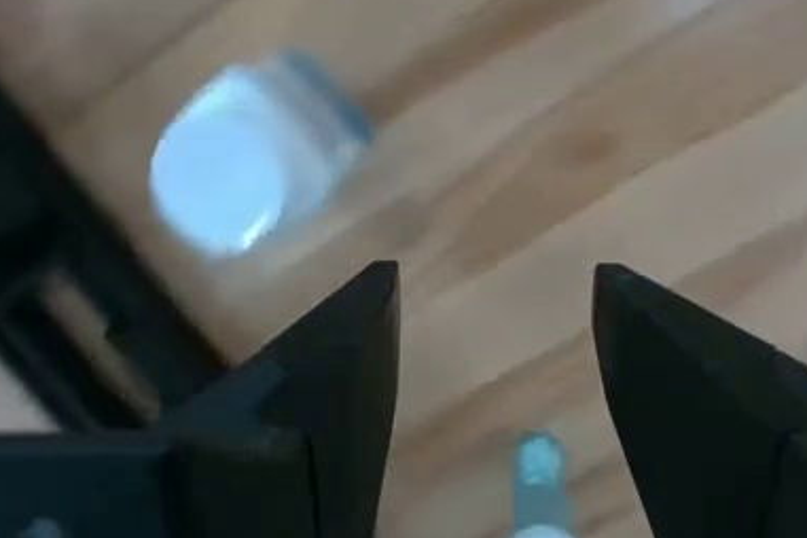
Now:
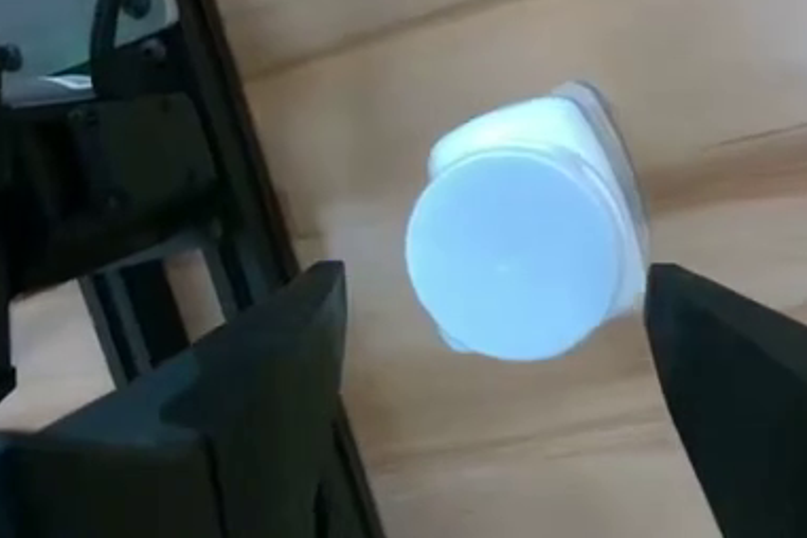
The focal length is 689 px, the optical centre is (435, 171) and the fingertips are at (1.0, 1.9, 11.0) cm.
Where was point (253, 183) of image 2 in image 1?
[82, 205]
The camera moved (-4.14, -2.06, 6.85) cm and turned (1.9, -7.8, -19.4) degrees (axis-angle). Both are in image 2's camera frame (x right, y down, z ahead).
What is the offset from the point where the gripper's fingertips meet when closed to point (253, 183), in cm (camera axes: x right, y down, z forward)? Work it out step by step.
Same point in image 1: (82, 205)
Lens distortion: small
With the camera's turn undone = (82, 205) rotated by (-1.9, 7.8, 19.4) degrees = (196, 128)
Shift in x = 196 - 253 = -57 px
Pixels from centre = 196 - 435 = -239 px
Depth = (focal length * move right - pixels from centre * move ahead) / shift = (689 * (-4.14) - (-239) * 6.85) / (-57) = (-2852.46 - (-1637.15)) / (-57) = -1215.31 / (-57) = 21.3 cm
Right of the camera = (x - centre x) * depth / focal length = (253 - 435) * 21.3 / 689 = -5.6 cm
Down from the camera = (y - centre y) * depth / focal length = (183 - 171) * 21.3 / 689 = 0.4 cm
From the fingertips = (right, down, depth) - fingertips = (-5.6, 0.4, 21.3) - (1.0, 1.9, 11.0) = (-6.6, -1.5, 10.3) cm
Between the fingers? no
